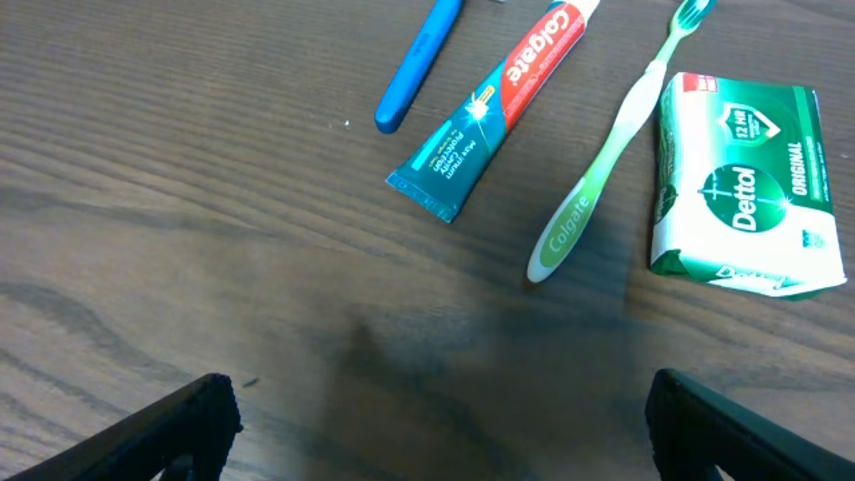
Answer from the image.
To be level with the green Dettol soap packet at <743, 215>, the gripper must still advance 2.7 inches.
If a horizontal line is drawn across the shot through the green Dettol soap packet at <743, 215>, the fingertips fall below it.
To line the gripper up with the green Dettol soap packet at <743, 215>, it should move 4.4 inches to the right and 0.5 inches up.
